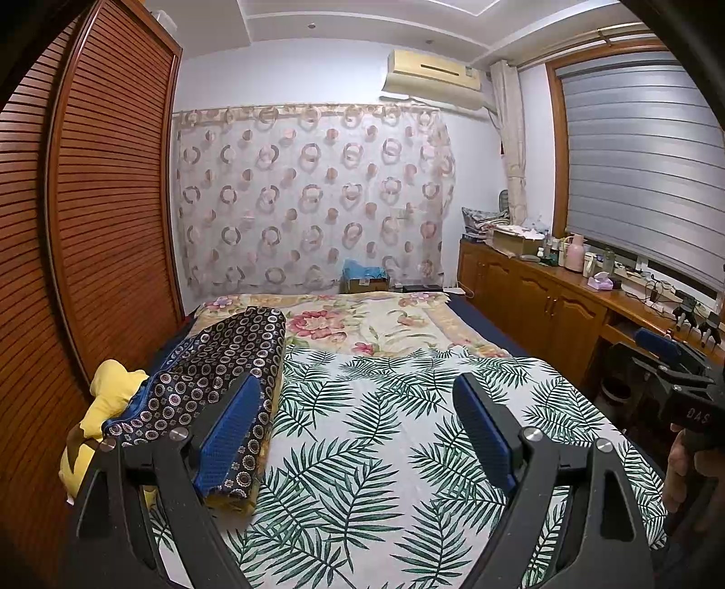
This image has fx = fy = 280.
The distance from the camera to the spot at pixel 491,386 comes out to 43 centimetres.
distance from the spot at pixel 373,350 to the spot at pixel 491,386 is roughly 65 centimetres
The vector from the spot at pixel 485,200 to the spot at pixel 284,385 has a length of 242 centimetres.
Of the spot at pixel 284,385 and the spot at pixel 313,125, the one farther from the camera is the spot at pixel 313,125.
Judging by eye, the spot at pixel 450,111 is 186 centimetres from the camera.
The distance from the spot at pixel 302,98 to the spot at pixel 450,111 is 123 centimetres.
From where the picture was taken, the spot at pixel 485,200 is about 219 centimetres away.
